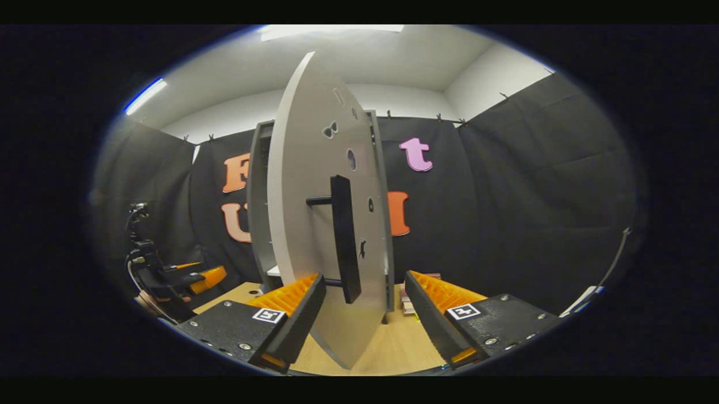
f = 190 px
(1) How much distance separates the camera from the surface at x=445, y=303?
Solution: Around 0.081 m
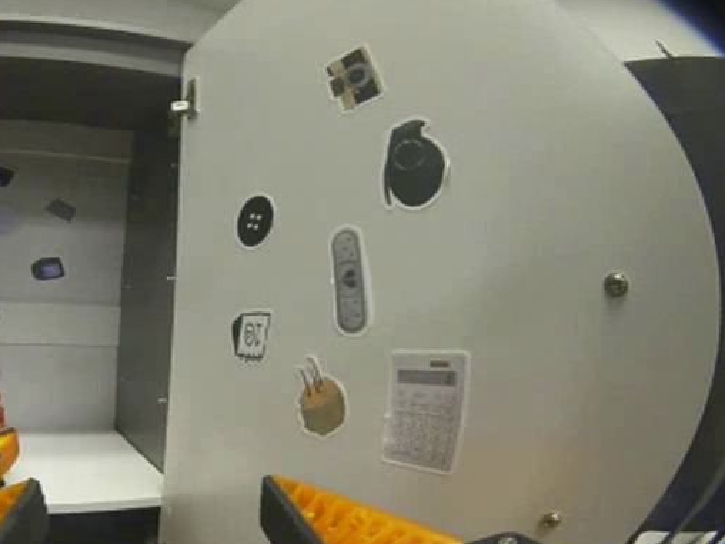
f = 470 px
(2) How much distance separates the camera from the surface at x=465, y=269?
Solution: Around 0.181 m
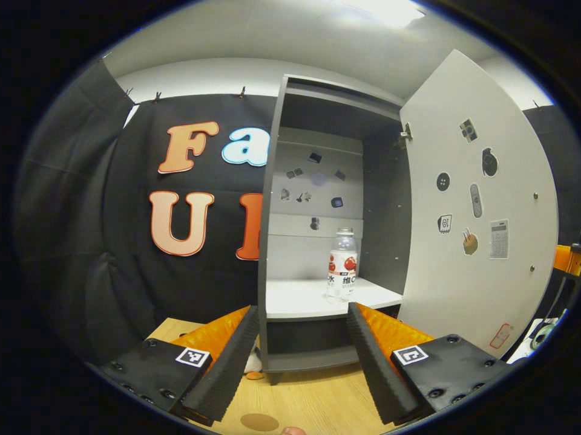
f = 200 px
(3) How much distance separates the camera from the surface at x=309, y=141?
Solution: Around 0.721 m
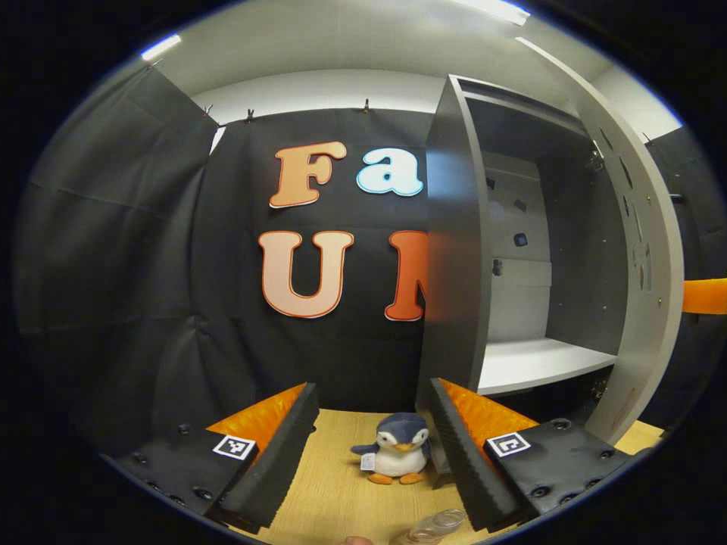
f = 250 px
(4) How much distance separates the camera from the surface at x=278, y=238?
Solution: Around 0.790 m
